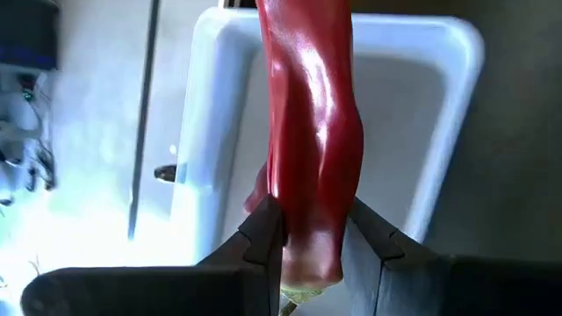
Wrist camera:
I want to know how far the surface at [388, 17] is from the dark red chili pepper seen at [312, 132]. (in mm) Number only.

142

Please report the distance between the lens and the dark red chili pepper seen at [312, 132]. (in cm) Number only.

9

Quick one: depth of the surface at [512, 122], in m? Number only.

0.18

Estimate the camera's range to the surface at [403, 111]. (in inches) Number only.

8

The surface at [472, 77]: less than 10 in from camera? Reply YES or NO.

YES

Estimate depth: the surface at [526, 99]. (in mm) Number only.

173

